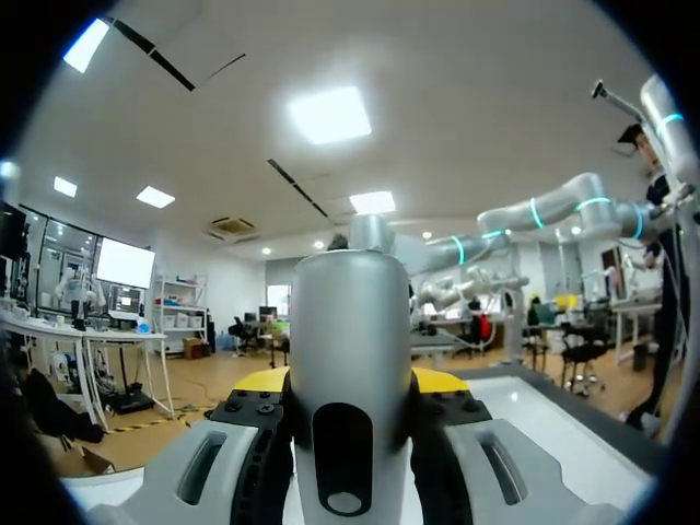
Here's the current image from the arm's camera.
(1) dist the probe at [351, 351] to the spot at pixel [311, 202] in feet? Roughly is fine.
Solution: 12
(2) please estimate depth for the spot at pixel [462, 116]
(in feet) Roughly is fine.
Solution: 5
(3) Is the probe at [351, 351] nearer the camera than the spot at pixel [308, 217], or is it the reverse?
Solution: probe at [351, 351]
(4) Say which is more distant from the camera: the spot at pixel [291, 183] or the spot at pixel [311, 202].
Solution: spot at pixel [311, 202]
